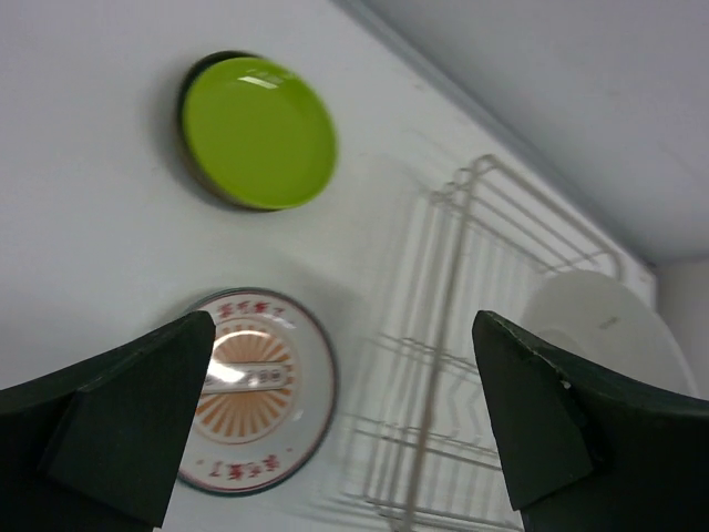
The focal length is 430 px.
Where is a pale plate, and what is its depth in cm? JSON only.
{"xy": [269, 392], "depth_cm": 40.2}
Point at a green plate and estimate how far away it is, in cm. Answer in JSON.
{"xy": [259, 139], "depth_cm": 42.2}
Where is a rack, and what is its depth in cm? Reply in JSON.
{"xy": [463, 233], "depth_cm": 58.8}
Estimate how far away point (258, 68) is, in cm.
42.3
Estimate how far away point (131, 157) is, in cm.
37.4
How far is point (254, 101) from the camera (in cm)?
42.5
